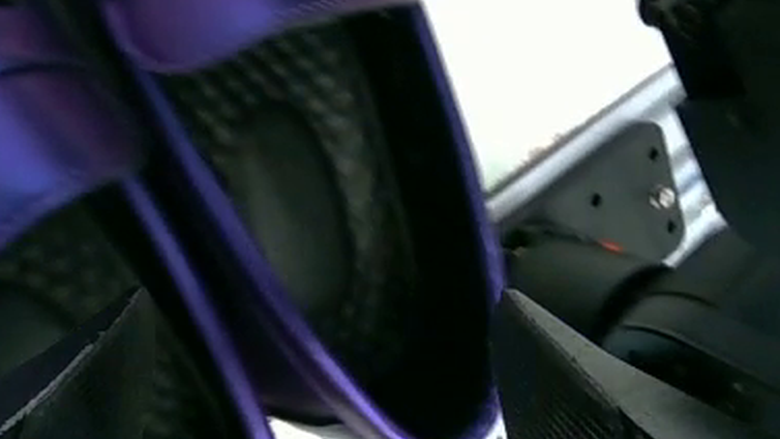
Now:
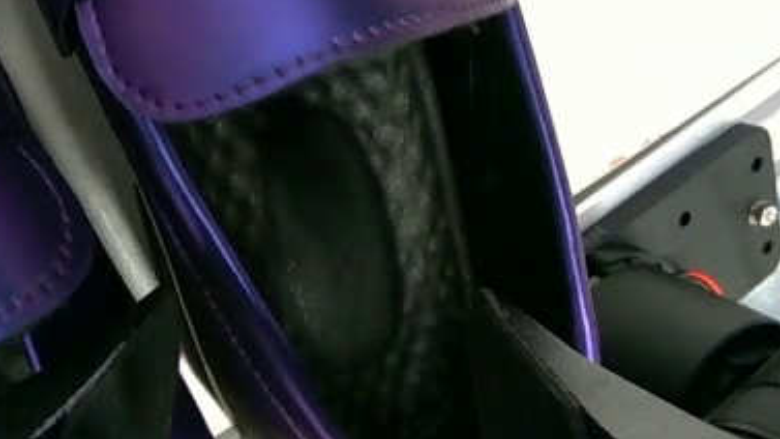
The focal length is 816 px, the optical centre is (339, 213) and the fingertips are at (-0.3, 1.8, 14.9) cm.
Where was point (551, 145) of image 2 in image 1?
[456, 120]
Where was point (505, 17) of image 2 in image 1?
[412, 12]
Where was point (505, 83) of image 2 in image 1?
[418, 71]
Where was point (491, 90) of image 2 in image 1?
[412, 82]
